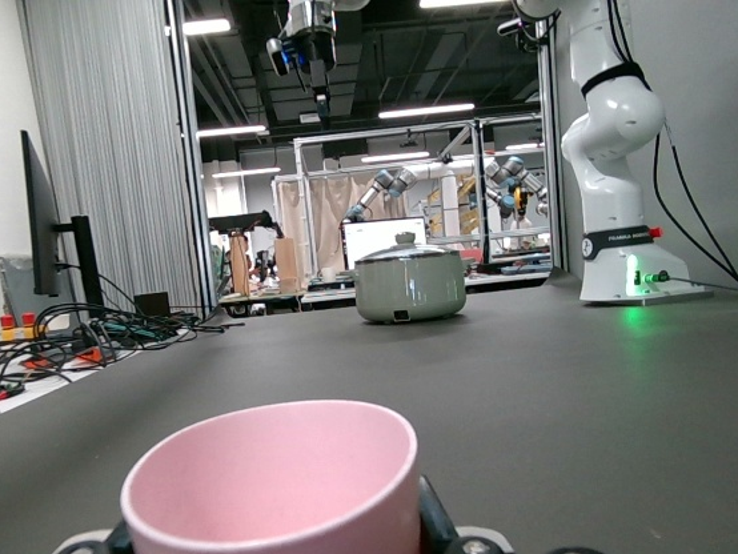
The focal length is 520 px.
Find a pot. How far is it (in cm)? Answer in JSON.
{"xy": [406, 282], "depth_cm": 107.0}
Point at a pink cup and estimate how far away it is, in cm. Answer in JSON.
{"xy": [273, 516], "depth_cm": 16.0}
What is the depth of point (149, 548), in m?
0.11
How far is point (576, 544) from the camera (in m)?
0.22
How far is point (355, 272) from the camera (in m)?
1.17
